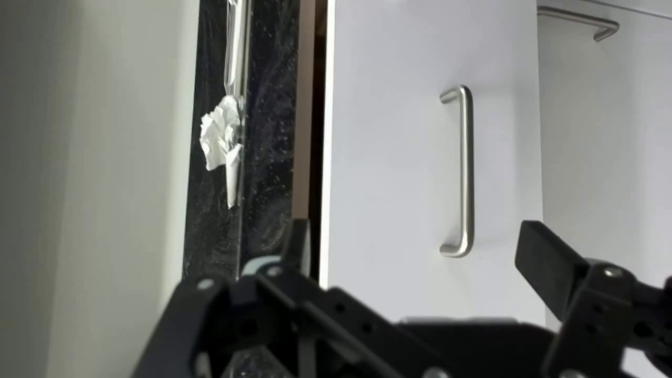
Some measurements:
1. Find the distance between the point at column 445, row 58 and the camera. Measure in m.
0.273 m.
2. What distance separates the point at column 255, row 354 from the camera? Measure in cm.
27.9 cm.
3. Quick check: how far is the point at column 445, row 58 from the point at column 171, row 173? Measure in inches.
28.6 in.
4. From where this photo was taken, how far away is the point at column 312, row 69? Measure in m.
0.304 m.
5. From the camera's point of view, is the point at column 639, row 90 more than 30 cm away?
Yep.
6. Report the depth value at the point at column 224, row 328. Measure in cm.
10.8 cm.
